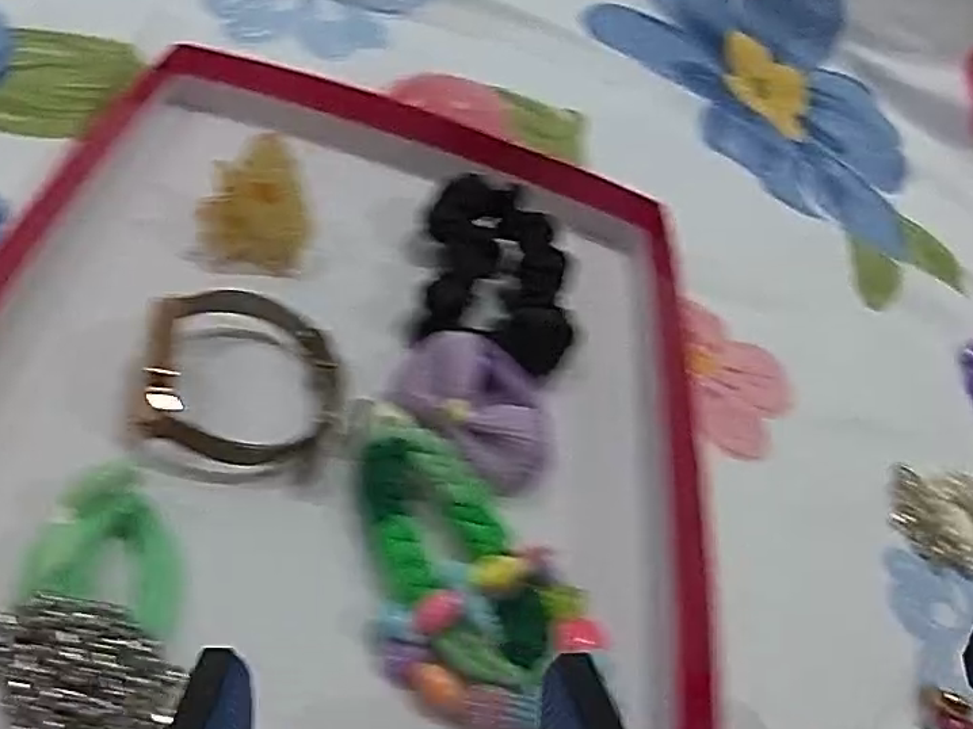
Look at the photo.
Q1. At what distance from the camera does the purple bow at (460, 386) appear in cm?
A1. I'd say 24.2 centimetres.

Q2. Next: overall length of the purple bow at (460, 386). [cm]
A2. It comes to about 5.1 centimetres.

